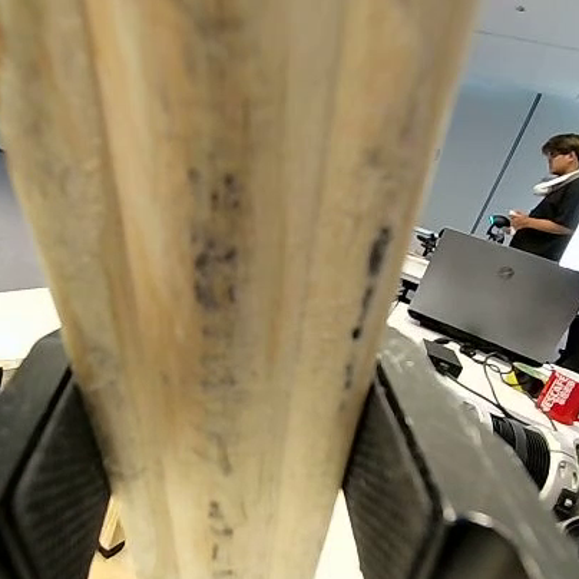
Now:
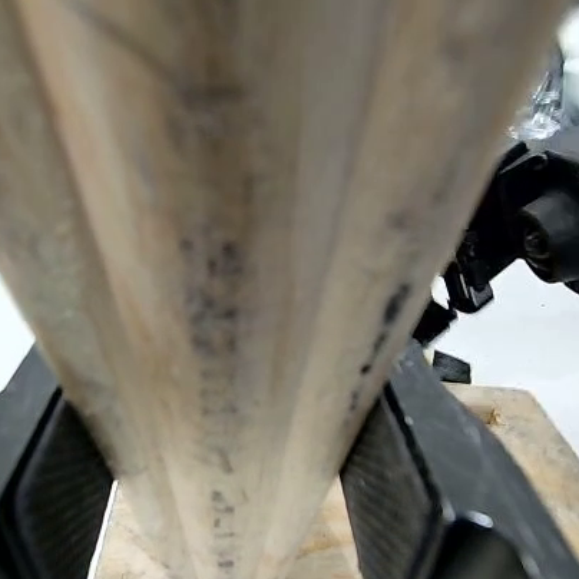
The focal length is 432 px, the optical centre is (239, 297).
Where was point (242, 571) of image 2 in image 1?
out of view
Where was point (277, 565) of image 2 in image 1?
out of view
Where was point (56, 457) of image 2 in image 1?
on the gripper
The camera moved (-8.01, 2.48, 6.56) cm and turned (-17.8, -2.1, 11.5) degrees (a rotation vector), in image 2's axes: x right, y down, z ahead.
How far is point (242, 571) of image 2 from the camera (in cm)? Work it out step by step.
Match in image 1: out of view, so can't triangulate
Depth ≈ 9.3 cm
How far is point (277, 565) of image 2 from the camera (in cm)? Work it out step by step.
Match in image 1: out of view, so can't triangulate
Depth ≈ 9.4 cm
